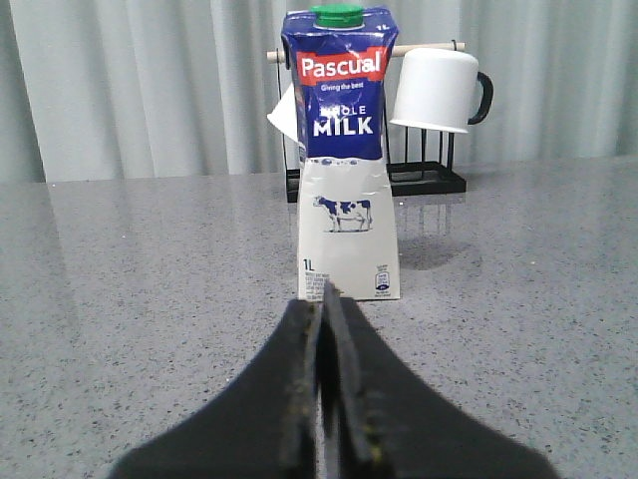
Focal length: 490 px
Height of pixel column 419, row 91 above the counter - 13 cm
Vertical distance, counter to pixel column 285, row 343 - 12 cm
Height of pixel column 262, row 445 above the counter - 13 cm
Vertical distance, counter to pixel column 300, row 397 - 12 cm
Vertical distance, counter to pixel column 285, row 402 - 12 cm
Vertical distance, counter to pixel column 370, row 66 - 16 cm
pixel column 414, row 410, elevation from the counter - 12 cm
